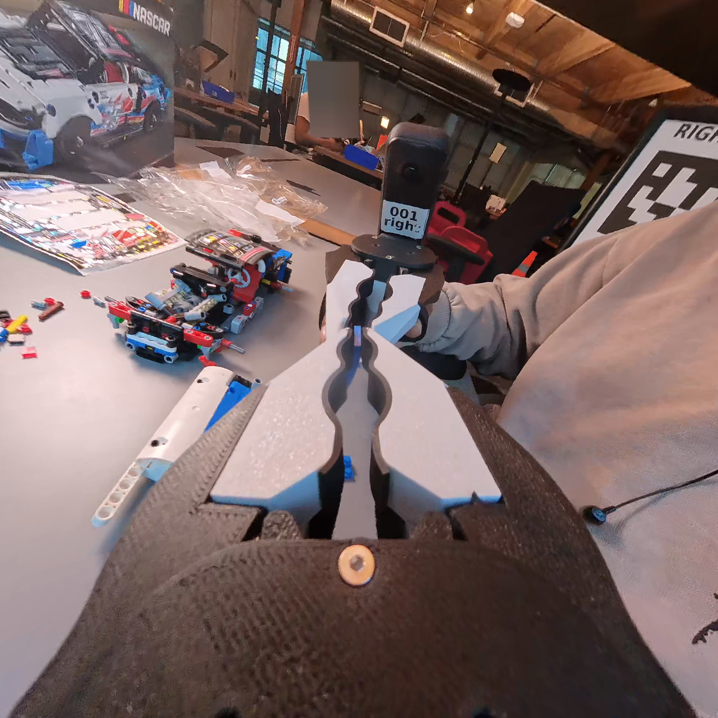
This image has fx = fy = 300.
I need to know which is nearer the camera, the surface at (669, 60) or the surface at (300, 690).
The surface at (300, 690).
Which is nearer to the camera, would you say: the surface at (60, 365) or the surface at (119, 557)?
The surface at (119, 557).
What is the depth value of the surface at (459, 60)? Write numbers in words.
Four hundred ninety-eight centimetres.
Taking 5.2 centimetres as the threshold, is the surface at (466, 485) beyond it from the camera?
Yes.
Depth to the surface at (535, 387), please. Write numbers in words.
Twenty-nine centimetres.
